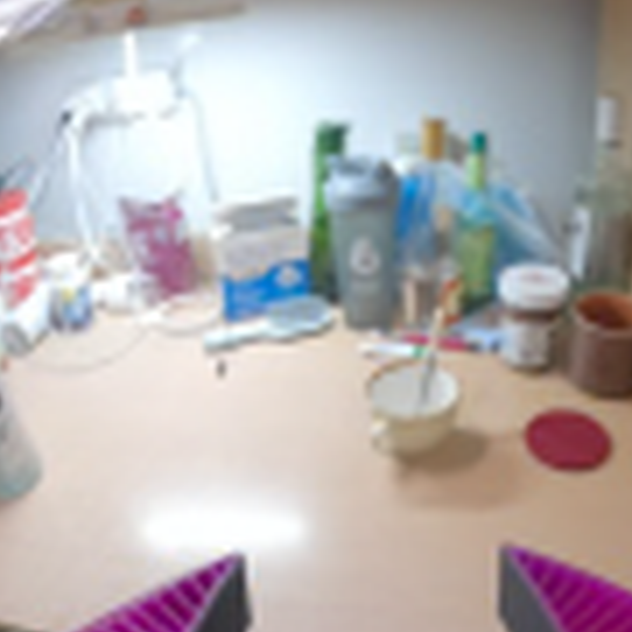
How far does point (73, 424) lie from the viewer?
0.689 meters

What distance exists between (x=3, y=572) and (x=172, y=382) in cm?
32.8

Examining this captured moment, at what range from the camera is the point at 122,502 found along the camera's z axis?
1.897ft

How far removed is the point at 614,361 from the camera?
2.071ft

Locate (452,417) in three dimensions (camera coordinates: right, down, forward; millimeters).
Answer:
(136, 102, 599)

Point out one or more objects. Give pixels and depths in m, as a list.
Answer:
- small white cup (417, 403): 0.632 m
- light wooden desk (256, 488): 0.590 m
- red coaster (586, 438): 0.601 m

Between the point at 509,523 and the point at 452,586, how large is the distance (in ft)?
0.294

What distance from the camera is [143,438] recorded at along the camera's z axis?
66.3 cm

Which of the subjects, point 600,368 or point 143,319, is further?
point 143,319

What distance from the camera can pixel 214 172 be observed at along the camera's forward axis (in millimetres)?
1029

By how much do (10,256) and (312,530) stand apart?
2.223 feet

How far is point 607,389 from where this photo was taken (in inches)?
25.75

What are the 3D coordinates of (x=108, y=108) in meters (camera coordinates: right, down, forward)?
(-0.359, -0.350, 0.965)

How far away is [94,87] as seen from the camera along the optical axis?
0.945m

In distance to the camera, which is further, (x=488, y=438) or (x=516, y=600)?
(x=488, y=438)

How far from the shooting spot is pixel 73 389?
0.753 meters

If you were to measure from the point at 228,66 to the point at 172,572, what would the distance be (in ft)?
2.510
